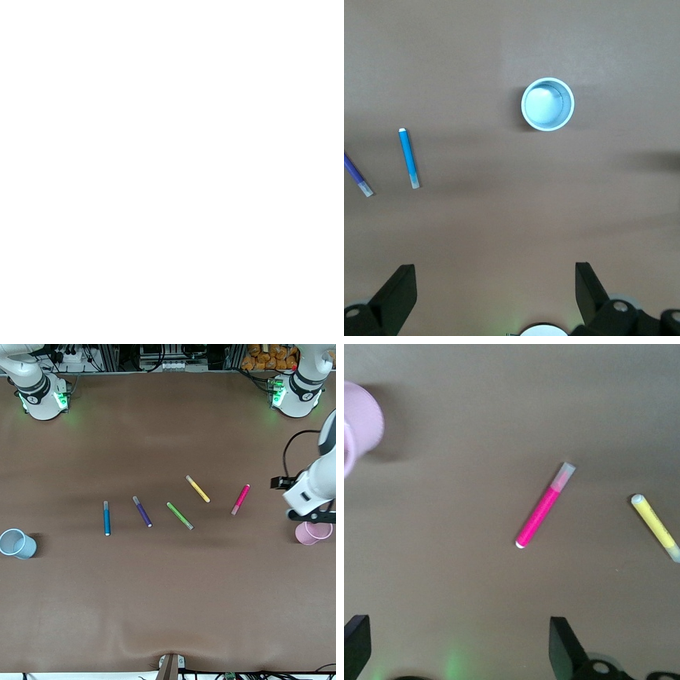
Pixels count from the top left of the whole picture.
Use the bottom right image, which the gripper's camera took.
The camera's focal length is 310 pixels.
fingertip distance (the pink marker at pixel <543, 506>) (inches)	10
